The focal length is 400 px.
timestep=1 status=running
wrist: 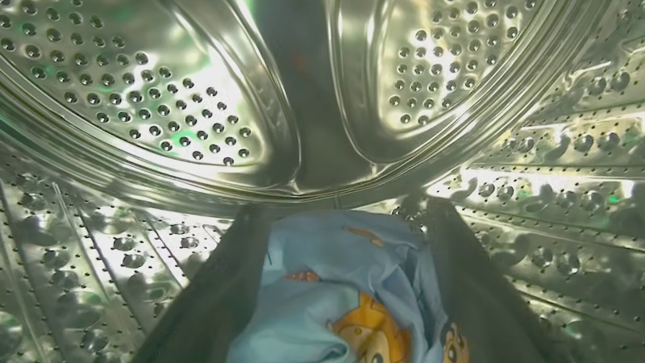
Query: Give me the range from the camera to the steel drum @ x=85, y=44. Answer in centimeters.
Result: Roughly 31.1 cm.
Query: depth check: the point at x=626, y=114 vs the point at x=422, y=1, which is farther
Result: The point at x=422, y=1.
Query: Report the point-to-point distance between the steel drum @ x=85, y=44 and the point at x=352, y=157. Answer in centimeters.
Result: Roughly 23.8 cm.
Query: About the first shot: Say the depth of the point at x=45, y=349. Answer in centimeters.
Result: Roughly 25.0 cm.
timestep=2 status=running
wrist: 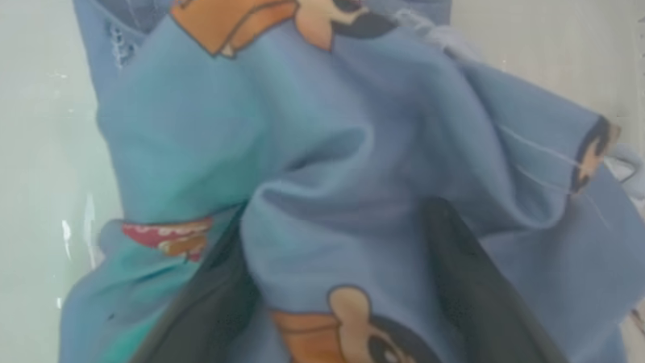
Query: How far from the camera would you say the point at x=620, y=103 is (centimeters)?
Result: Roughly 11.5 cm.
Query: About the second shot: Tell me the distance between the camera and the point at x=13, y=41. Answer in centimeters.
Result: Roughly 10.4 cm.
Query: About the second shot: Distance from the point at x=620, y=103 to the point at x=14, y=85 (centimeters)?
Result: Roughly 17.6 cm.
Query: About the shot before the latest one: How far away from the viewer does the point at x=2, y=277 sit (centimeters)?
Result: Roughly 26.0 cm.
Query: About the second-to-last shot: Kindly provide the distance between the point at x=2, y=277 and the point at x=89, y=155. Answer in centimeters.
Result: Roughly 13.1 cm.
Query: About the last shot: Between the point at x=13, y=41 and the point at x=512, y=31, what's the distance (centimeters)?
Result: Roughly 13.9 cm.
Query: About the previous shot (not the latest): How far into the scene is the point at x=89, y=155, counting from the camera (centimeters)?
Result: Roughly 36.1 cm.
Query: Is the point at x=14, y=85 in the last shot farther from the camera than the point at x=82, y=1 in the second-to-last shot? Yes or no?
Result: No.
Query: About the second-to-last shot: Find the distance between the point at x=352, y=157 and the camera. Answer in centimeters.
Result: Roughly 37.3 cm.
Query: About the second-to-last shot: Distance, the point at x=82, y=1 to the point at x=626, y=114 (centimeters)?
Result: Roughly 38.8 cm.
